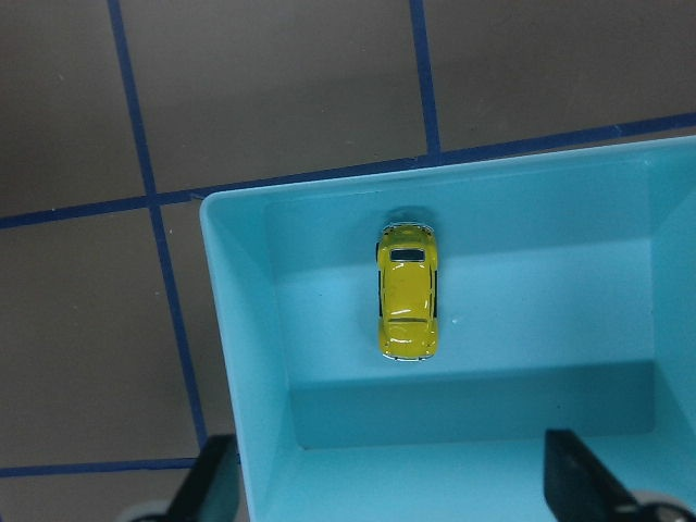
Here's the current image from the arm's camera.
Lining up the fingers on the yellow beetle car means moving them 31 millimeters right and 15 millimeters up.
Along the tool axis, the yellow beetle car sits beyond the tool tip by 220 millimeters.
